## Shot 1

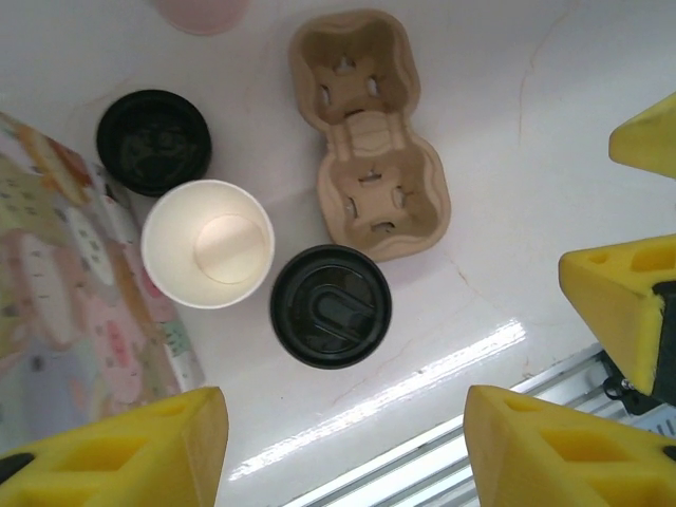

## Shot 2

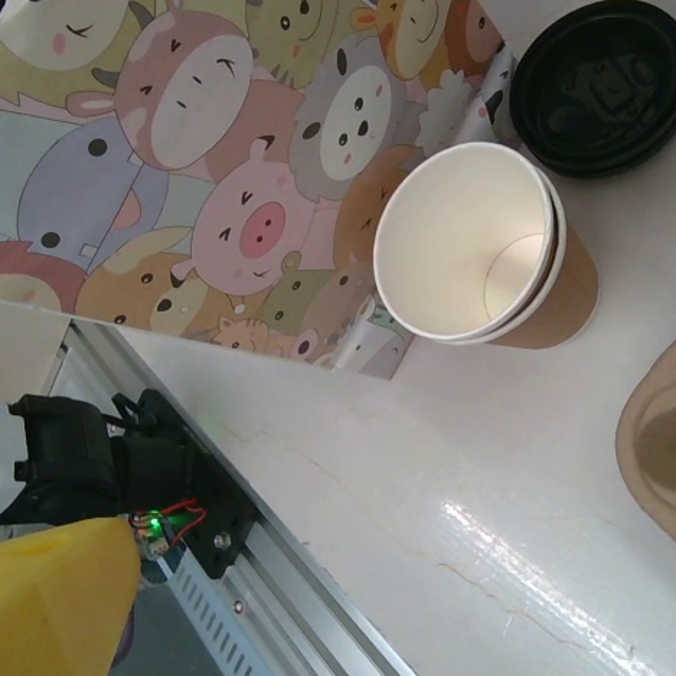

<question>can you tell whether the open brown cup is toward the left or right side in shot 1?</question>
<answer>left</answer>
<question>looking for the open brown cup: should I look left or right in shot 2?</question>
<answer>right</answer>
